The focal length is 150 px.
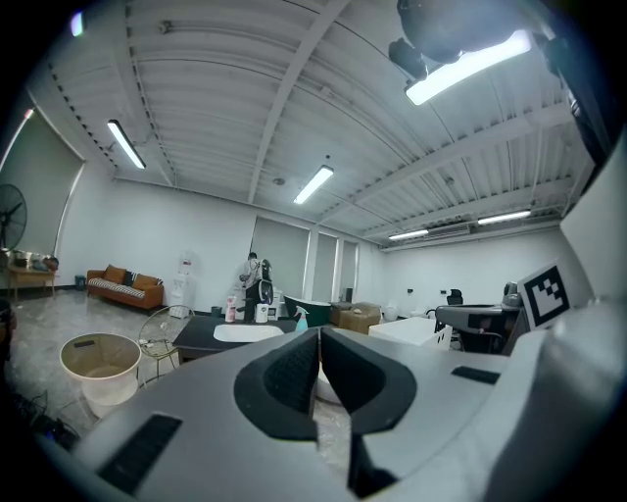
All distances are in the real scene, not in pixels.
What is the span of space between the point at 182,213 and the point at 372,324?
493.2cm

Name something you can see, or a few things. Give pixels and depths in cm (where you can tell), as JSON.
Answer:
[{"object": "spray bottle", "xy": [302, 319]}, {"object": "counter", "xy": [201, 334], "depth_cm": 62.7}]

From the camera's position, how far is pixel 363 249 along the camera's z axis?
16.743 feet

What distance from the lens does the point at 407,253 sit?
15.716 ft

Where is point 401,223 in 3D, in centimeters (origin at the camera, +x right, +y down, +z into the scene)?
(227.3, -78.0, 362.9)

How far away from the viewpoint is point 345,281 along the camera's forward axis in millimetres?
4679

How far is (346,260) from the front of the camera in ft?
15.652

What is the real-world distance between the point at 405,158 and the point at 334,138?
1.032 metres

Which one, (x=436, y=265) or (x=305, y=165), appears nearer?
(x=305, y=165)

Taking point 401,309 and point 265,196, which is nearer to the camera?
point 265,196

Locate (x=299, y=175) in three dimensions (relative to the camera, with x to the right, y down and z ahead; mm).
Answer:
(-307, -1375, 2456)

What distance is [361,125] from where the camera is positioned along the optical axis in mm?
1372

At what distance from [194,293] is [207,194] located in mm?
2295

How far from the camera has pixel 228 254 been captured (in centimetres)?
311.2

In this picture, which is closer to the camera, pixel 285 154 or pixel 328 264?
pixel 285 154

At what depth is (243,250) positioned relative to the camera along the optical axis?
10.814ft

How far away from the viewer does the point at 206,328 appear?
28.34 inches

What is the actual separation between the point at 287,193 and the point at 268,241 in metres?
1.304
